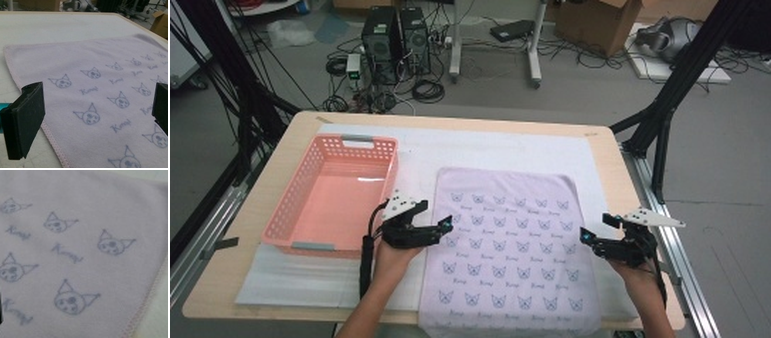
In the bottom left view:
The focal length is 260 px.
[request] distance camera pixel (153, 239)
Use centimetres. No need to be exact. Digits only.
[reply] 21
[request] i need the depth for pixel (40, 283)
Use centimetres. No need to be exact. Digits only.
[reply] 18
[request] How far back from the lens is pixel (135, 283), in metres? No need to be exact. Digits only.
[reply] 0.18
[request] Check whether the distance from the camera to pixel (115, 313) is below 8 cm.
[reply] No.
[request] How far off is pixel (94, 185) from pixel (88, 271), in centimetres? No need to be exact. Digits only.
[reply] 12
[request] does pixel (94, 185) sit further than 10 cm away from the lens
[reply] Yes.
